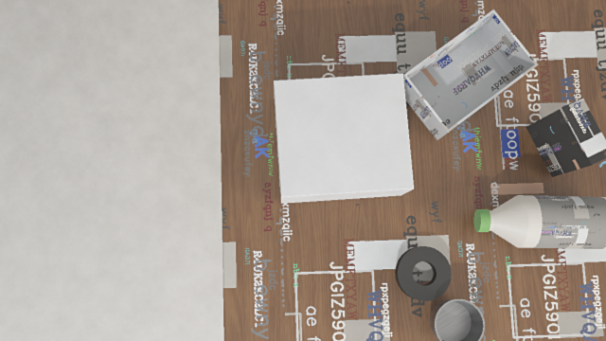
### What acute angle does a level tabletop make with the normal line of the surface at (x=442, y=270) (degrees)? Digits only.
90

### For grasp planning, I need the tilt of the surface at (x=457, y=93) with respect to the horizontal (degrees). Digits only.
0

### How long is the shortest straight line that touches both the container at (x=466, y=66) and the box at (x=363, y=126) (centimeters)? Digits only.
0.8

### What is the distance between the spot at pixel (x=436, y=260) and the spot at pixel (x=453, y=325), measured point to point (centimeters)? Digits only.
8.9

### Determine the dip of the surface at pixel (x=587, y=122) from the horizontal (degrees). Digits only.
0

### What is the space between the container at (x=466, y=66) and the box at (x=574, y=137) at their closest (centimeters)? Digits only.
5.9

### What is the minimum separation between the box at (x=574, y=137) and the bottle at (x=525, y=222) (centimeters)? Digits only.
3.0

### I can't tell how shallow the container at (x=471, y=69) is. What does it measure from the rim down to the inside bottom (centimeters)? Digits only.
5.5

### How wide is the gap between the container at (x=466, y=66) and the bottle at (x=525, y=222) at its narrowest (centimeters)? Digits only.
10.7

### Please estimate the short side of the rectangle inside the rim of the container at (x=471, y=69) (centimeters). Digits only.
8.9

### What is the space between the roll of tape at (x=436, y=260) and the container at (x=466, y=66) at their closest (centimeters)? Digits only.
14.8

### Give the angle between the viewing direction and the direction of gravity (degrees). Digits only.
8

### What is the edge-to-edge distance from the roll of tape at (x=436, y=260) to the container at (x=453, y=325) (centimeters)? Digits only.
0.8

